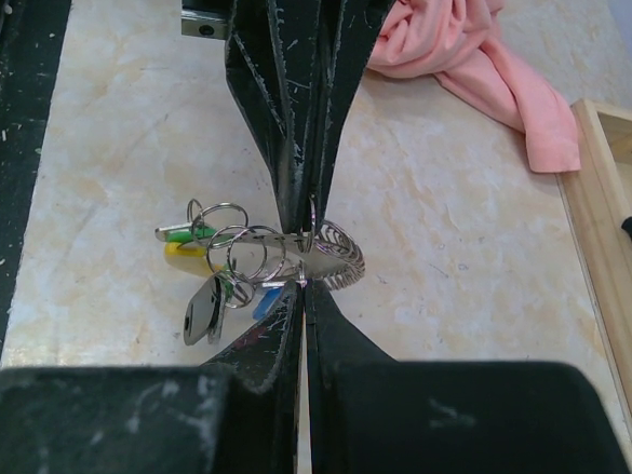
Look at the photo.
Identify the one closer to the camera: pixel (552,339) or pixel (39,227). Return JSON.
=> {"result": "pixel (39,227)"}
Please give distance of pixel (552,339) from pixel (550,41). (Unit: mm) Return JSON.
=> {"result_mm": 398}
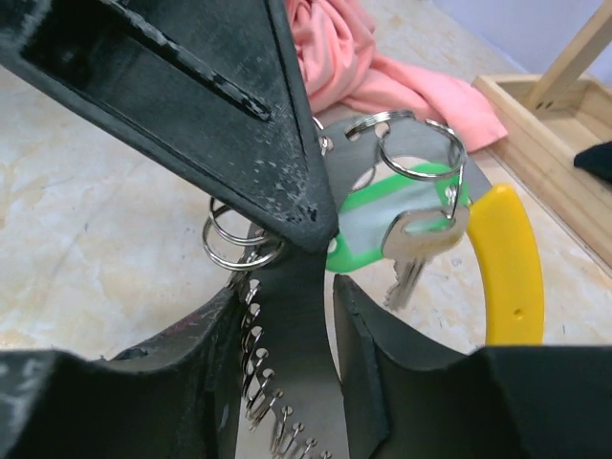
Identify the one closer to the camera: pixel (499,188) or pixel (611,243). Return JSON.
=> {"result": "pixel (499,188)"}
Please give distance of pixel (611,243) from pixel (495,58). (Unit: mm) Return JSON.
=> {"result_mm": 407}
